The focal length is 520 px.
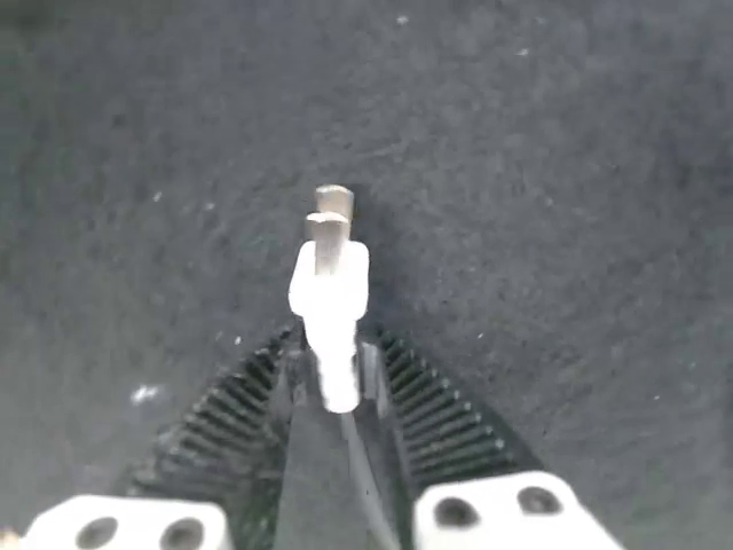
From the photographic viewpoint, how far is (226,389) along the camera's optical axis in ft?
0.327

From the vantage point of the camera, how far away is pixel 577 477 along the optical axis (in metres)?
0.144

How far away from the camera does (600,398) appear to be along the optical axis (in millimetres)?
132

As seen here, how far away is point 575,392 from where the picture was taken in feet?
0.430

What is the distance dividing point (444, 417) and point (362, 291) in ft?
0.093

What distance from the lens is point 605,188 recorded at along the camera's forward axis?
10.8cm

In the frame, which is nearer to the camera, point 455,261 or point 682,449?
point 455,261

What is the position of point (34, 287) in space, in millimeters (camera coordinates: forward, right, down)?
(118, -74, 4)

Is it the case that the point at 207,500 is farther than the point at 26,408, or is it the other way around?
the point at 26,408

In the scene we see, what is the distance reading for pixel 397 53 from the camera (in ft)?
0.318

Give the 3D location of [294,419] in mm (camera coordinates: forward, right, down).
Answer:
(135, -17, 39)

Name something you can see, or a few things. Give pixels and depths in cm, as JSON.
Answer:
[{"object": "white plug", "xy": [329, 288], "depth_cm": 10.1}]

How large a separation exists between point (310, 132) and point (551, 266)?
2.36 inches

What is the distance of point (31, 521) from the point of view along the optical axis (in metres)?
0.150

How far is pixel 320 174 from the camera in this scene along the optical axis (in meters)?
0.107

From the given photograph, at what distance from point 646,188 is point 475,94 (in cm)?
4.2

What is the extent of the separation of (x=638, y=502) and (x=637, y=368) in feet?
0.159

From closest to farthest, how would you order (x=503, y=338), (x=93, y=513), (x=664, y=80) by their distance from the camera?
(x=93, y=513), (x=664, y=80), (x=503, y=338)
